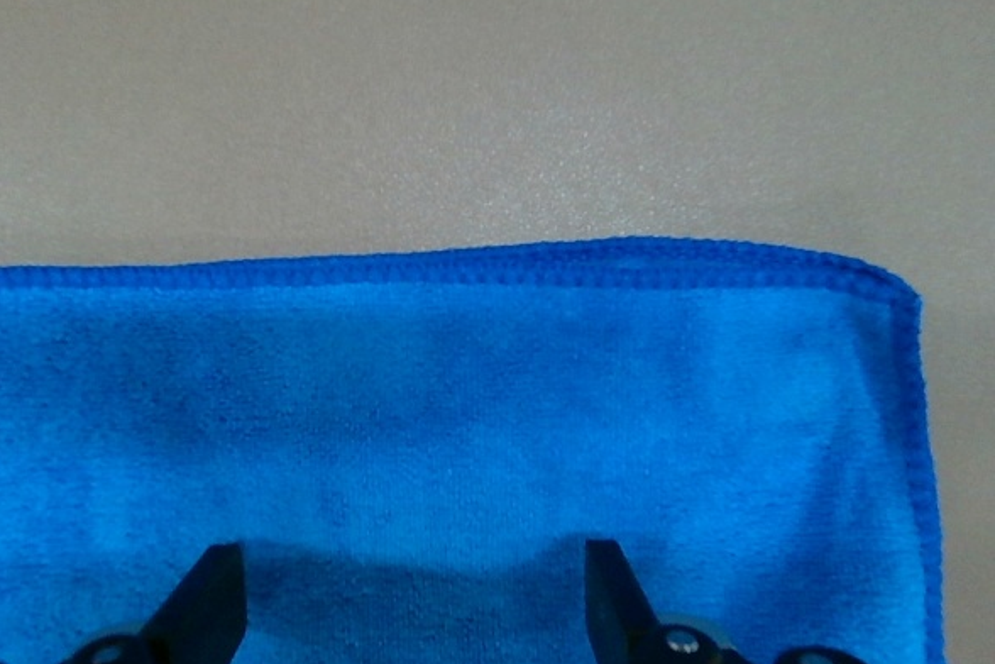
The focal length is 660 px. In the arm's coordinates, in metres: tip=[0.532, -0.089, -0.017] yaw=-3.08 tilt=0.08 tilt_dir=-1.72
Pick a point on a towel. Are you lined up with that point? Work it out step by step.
Towel: pixel (413, 429)
Where the gripper would land: (414, 561)
Gap right in the picture ~ 0.001 m
Gap up in the picture ~ 0.036 m
Picture right, in the arm's axes = (cos(yaw), sin(yaw)) = (cos(-3.08), sin(-3.08)) = (-0.998, -0.062)
Picture up, in the arm's axes = (-sin(yaw), cos(yaw)) = (0.062, -0.998)
Move = gap right * picture right + gap up * picture up = 0.001 * (-0.998, -0.062) + 0.036 * (0.062, -0.998) = (0.001, -0.036) m
Target = tip + move = (0.532, -0.089) + (0.001, -0.036) = (0.533, -0.125) m
Length of the move = sqrt(0.001**2 + (-0.036)**2) = 0.036 m
Lined up (within 0.02 m)? 0.036 >= 0.02, so no
